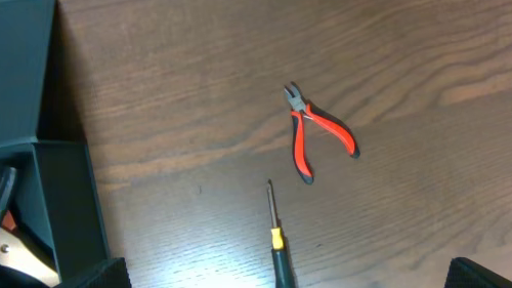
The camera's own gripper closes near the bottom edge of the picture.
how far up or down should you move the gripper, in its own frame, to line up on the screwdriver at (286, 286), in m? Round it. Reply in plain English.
The up/down offset of the screwdriver at (286, 286) from the tool axis, in the gripper's own frame, is 0.21 meters down.
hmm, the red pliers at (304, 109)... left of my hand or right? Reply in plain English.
Relative to the gripper, the red pliers at (304, 109) is on the right.
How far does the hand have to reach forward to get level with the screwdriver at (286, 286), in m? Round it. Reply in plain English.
The gripper's remaining advance to be level with the screwdriver at (286, 286) is 0.21 meters.
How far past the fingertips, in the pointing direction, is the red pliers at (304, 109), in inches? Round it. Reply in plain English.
The axial distance from the jaws to the red pliers at (304, 109) is 11 inches.
